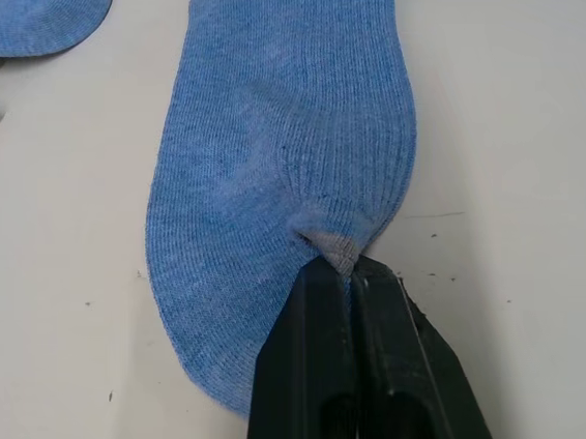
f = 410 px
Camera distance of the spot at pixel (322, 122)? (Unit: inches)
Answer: 4 in
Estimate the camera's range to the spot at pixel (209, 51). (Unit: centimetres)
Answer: 14 cm
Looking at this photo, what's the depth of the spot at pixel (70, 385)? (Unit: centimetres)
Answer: 11 cm
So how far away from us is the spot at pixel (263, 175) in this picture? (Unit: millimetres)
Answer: 110 mm
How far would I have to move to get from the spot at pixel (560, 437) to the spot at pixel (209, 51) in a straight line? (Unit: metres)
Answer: 0.14 m
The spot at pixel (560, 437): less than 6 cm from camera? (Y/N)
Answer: N
